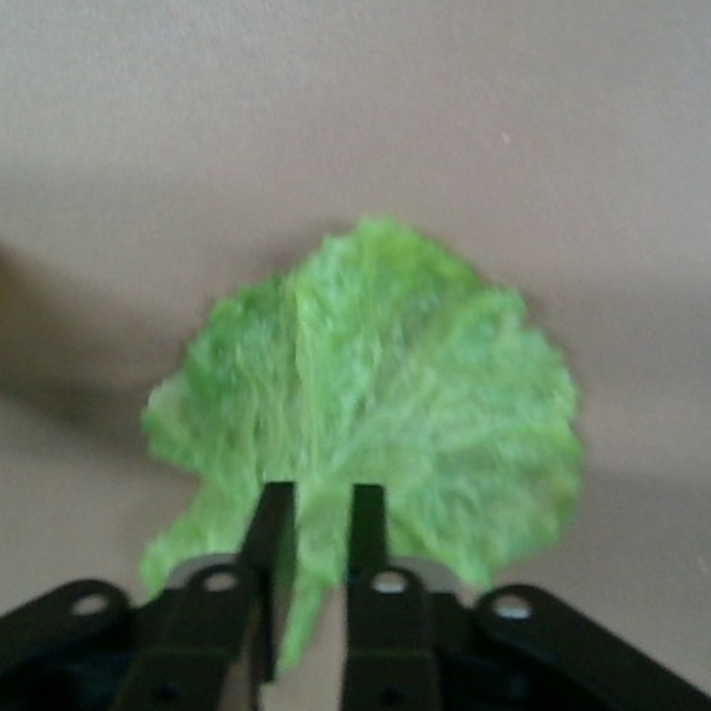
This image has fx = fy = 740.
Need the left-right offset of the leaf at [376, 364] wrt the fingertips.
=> For the fingers to line up with the leaf at [376, 364], the hand should shift 1.2 cm right.
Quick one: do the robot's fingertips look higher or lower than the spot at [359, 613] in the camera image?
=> In the camera image, the robot's fingertips appear higher than the spot at [359, 613].
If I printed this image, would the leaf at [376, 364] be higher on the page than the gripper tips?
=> Yes.
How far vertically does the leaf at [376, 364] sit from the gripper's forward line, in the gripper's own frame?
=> The up/down move of the end effector in its own frame that lines it up with the leaf at [376, 364] is 2.8 cm up.
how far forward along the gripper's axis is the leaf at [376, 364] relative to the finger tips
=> The remaining forward travel before the fingers are even with the leaf at [376, 364] is 3.6 cm.
